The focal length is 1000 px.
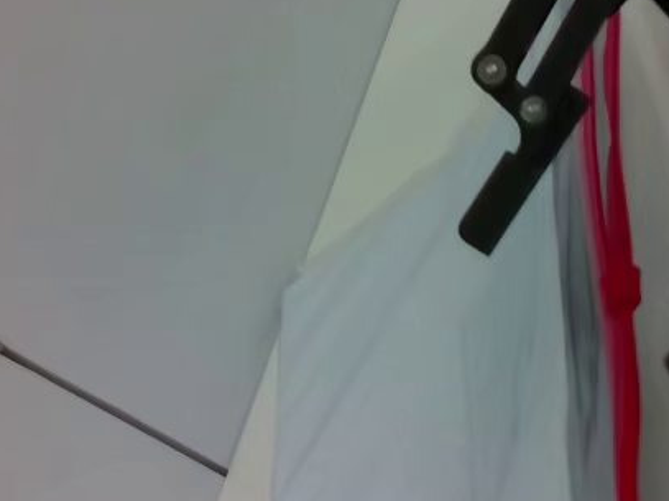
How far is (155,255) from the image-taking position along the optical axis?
18.13 inches

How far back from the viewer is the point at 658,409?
30.4 cm

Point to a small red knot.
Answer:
(623,288)

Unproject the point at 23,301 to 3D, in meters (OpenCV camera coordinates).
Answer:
(-0.126, 0.021, 0.407)

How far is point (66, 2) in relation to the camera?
441 millimetres

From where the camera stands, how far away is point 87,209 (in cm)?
43.6

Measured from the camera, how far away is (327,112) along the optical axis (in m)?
0.567

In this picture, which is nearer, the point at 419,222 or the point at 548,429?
the point at 548,429

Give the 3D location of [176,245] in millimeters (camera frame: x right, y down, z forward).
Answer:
(-74, -2, 471)

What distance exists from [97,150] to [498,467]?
225 millimetres

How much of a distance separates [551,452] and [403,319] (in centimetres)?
12.8

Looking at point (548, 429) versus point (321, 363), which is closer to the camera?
point (548, 429)

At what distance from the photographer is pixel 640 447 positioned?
30.1cm

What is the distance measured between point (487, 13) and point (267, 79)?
5.01 inches

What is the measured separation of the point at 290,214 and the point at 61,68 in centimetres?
14.9

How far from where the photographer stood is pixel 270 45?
539mm

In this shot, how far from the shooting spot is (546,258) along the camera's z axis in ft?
1.238
